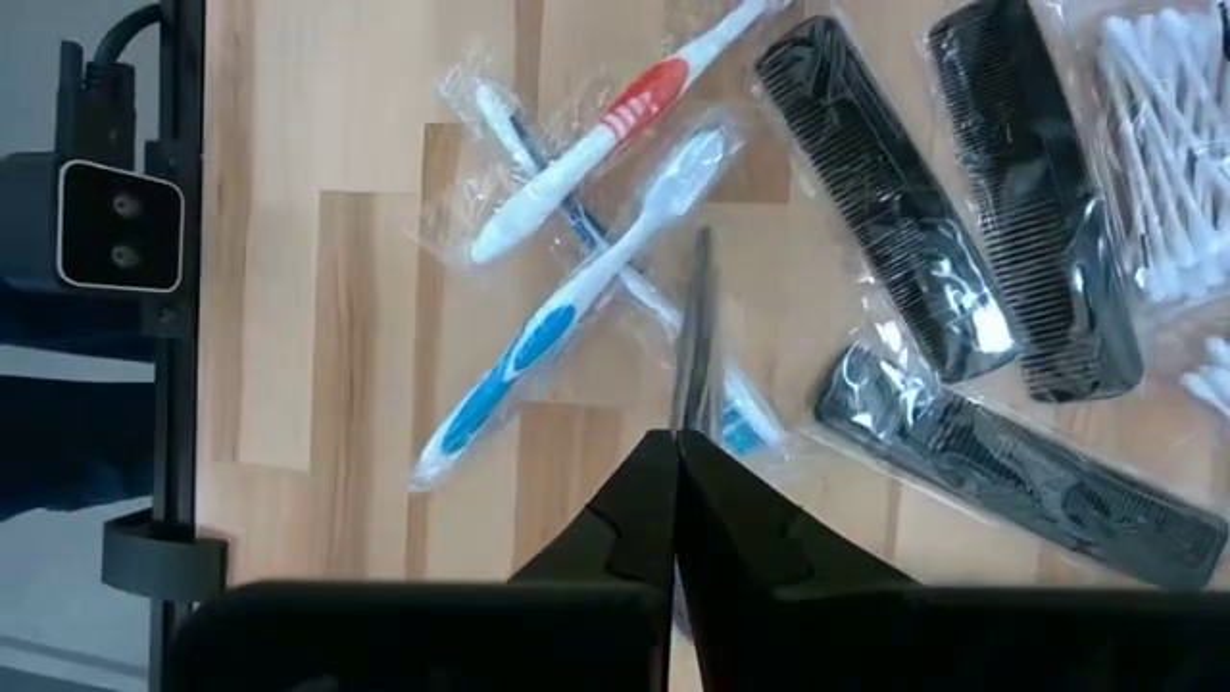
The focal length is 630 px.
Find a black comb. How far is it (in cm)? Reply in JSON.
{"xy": [842, 123], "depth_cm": 20.1}
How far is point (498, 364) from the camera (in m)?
0.219
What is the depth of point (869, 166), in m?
0.200
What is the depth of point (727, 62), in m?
0.209
